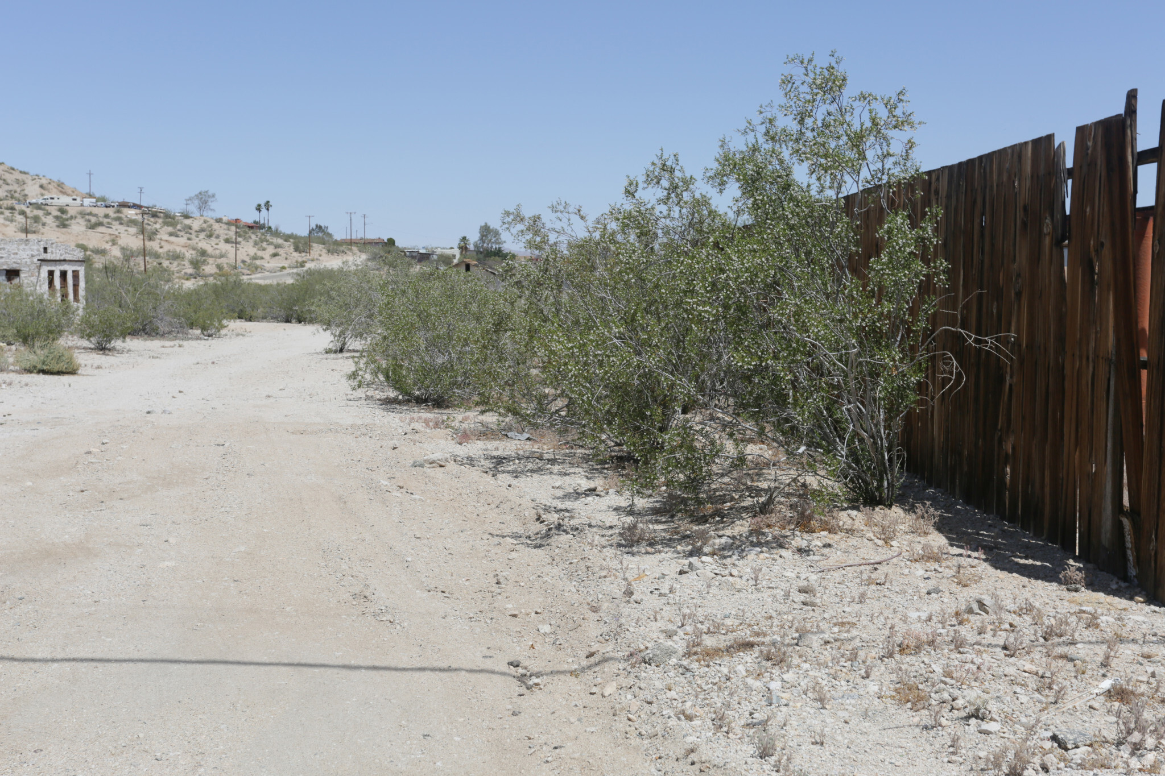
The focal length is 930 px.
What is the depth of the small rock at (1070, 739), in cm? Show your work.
Endpoints: (1050, 738), (1094, 738)
Actual size ≈ 15.3 cm
Size in the image = 1094 - 1050 = 44 px
Distance = focal length · actual size / size in the image = 930 · 15.3 / 44 = 323.4 cm
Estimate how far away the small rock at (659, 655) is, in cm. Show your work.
Endpoints: (643, 662), (674, 644)
Actual size ≈ 17.0 cm
Size in the image = √((674 - 643)² + (662 - 644)²) = 36 px
Distance = focal length · actual size / size in the image = 930 · 17.0 / 36 = 439.2 cm
